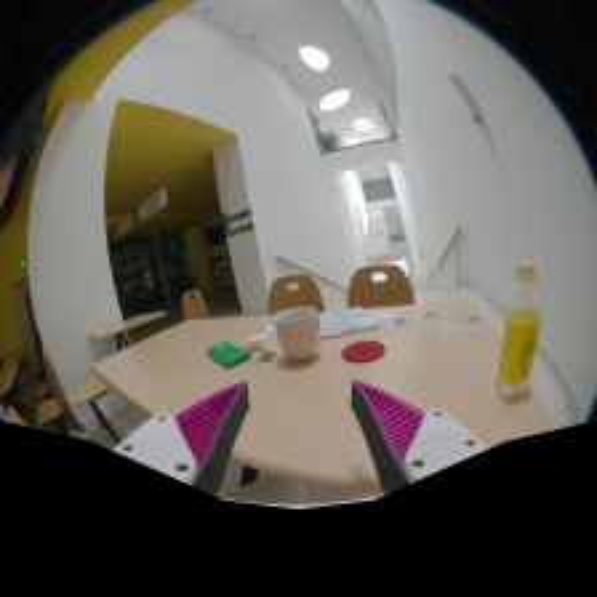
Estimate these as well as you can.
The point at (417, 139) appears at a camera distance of 129.1 in.
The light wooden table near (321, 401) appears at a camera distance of 12.6 in.
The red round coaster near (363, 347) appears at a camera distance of 17.9 in.
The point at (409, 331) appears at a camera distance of 19.0 in.
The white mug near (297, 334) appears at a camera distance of 17.2 in.
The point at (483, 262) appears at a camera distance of 87.3 in.
